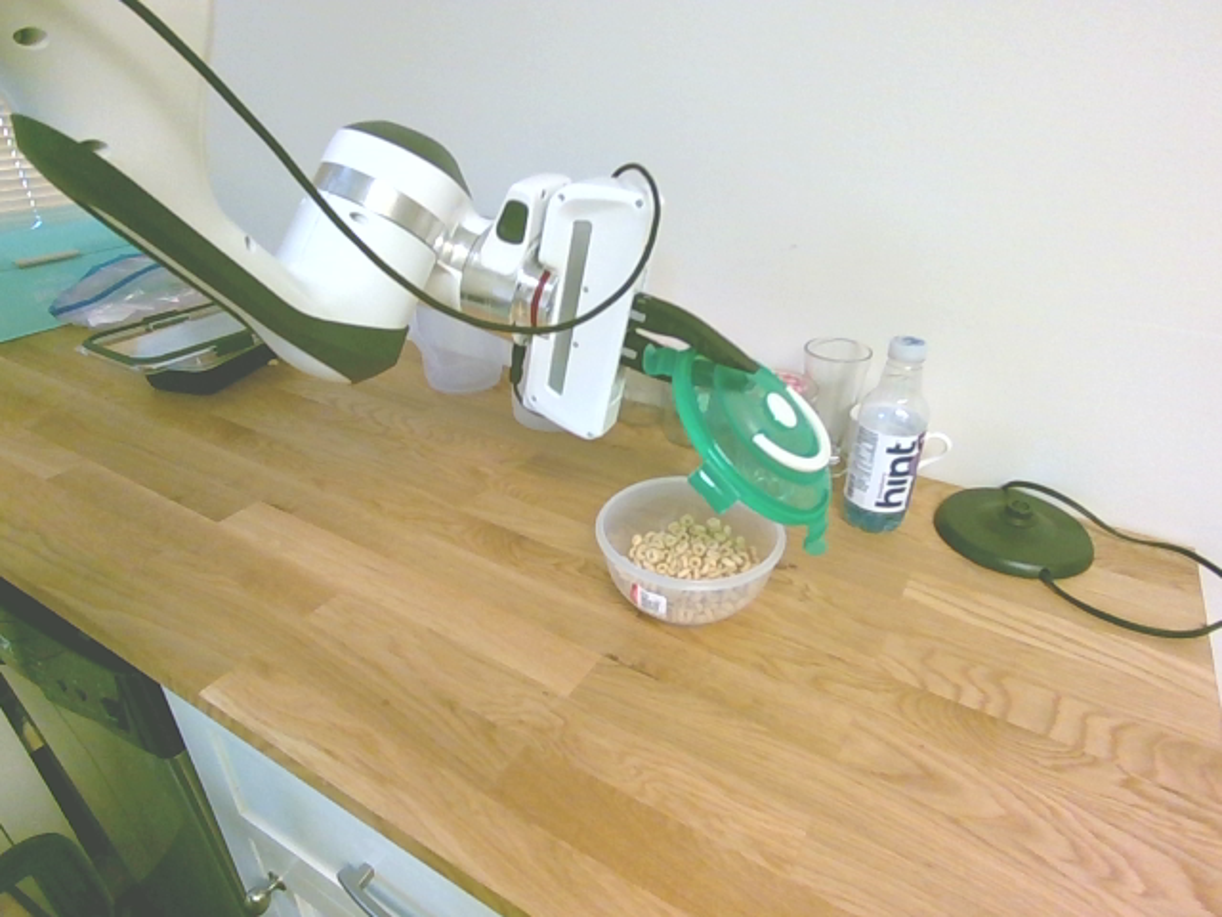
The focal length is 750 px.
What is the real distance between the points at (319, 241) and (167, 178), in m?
0.132
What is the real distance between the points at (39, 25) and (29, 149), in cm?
7.0
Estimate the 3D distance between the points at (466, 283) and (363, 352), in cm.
10.3
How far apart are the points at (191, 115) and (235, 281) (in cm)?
9.2
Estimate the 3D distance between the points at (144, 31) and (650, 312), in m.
0.331
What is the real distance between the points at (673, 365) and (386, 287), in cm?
20.9
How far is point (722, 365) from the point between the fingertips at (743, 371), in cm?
1.8
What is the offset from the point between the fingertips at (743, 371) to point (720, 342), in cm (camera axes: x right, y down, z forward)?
-1.7, -2.1, -0.2
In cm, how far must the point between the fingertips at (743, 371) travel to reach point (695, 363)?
3.5
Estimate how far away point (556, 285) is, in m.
0.562
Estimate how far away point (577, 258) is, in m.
0.542
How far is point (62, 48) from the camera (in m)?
0.295
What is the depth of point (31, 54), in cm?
29.5
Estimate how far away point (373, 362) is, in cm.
50.9
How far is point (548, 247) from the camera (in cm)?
54.2
